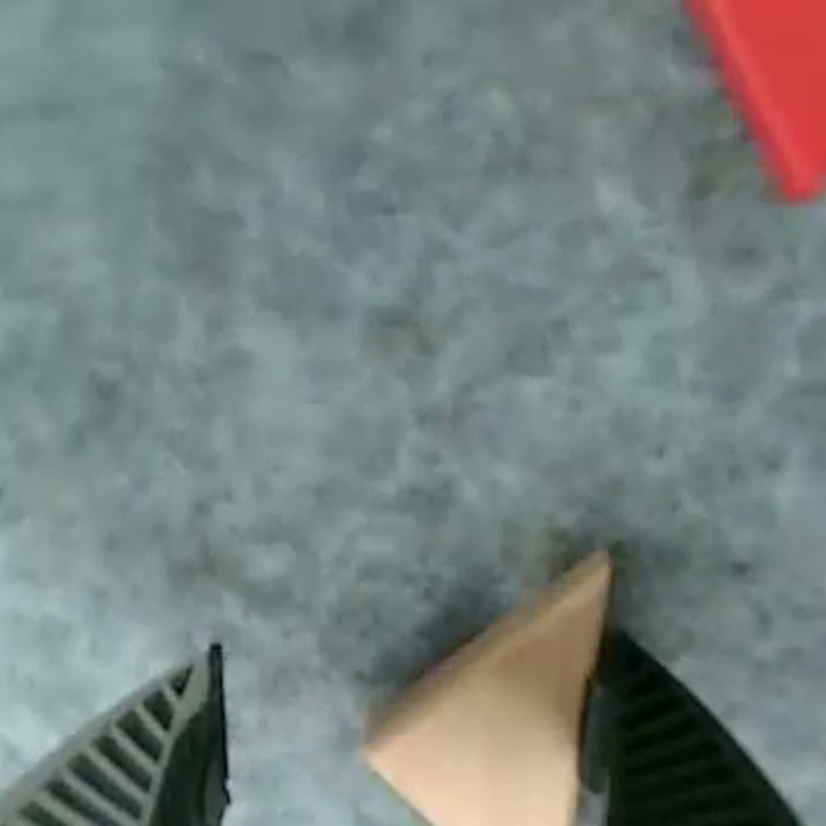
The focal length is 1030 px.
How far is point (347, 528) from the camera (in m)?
0.126
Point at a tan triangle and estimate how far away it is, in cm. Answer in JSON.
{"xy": [478, 744], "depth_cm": 12.4}
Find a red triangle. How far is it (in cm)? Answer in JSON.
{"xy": [799, 58], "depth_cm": 9.7}
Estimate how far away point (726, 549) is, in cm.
12.2
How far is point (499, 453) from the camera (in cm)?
12.1
